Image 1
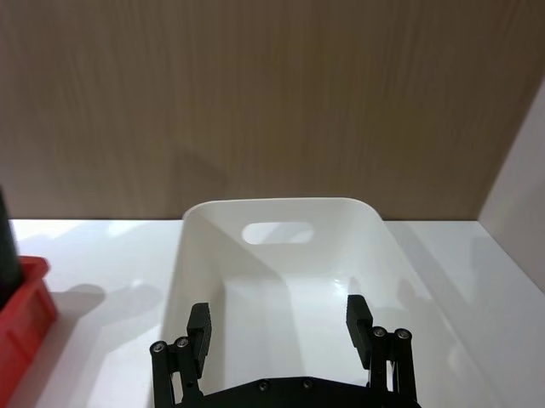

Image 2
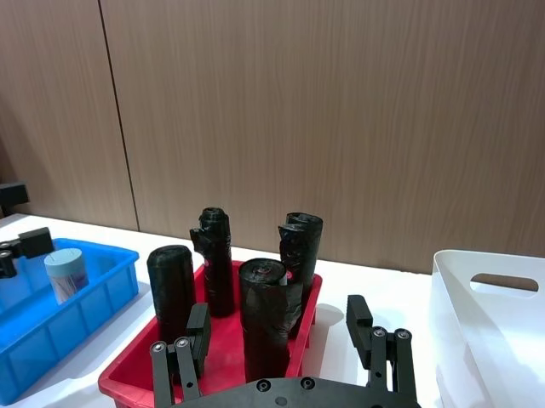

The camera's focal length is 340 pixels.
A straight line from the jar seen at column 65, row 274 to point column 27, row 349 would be 12.9 cm long.
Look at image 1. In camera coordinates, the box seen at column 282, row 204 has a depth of 35.9 cm.
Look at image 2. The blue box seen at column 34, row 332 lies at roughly 37.3 cm from the camera.
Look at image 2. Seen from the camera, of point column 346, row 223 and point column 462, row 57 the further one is point column 346, row 223.
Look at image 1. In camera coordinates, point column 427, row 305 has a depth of 25.1 cm.
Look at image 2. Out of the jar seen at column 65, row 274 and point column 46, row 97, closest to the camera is the jar seen at column 65, row 274.
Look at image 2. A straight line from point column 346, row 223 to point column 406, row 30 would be 31.7 cm long.
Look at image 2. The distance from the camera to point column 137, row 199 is 73.5 cm.
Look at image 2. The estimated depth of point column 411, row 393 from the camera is 11.3 cm.
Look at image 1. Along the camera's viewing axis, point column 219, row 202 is 34.6 cm out.
